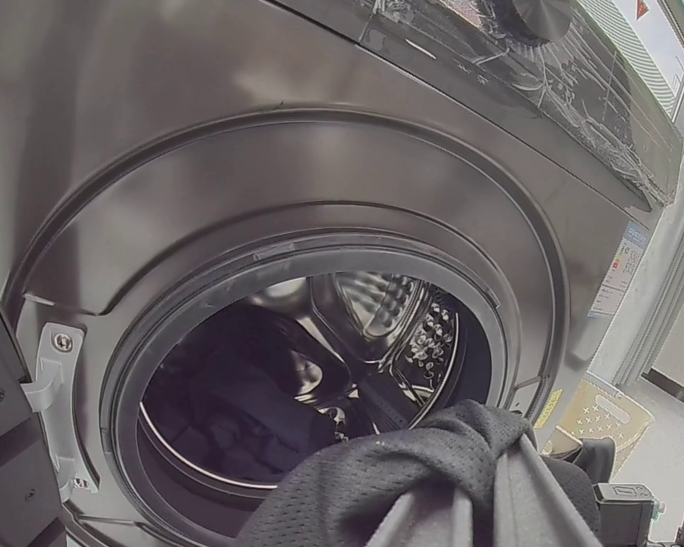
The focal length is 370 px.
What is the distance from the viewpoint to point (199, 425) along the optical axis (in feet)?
1.480

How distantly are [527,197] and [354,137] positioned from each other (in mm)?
132

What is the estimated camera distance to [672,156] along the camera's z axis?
0.261 meters

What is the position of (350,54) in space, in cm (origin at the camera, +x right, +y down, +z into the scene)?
(-0.1, -10.5, 16.4)

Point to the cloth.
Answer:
(318, 527)

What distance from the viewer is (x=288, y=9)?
14.8cm

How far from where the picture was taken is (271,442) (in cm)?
42.5

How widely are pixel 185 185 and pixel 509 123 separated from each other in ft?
0.613

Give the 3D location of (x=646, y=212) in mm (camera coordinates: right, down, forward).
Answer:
(310, -60, 286)

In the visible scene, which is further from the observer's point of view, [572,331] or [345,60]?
[572,331]

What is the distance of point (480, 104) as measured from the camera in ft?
0.622

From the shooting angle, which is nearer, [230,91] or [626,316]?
[230,91]

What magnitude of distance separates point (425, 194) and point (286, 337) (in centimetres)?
39.7

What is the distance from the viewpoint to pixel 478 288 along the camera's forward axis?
258 mm

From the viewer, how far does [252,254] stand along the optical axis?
0.654ft

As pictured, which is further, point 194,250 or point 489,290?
point 489,290

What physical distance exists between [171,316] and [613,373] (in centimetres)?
212.4

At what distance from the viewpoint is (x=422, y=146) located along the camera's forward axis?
0.202m
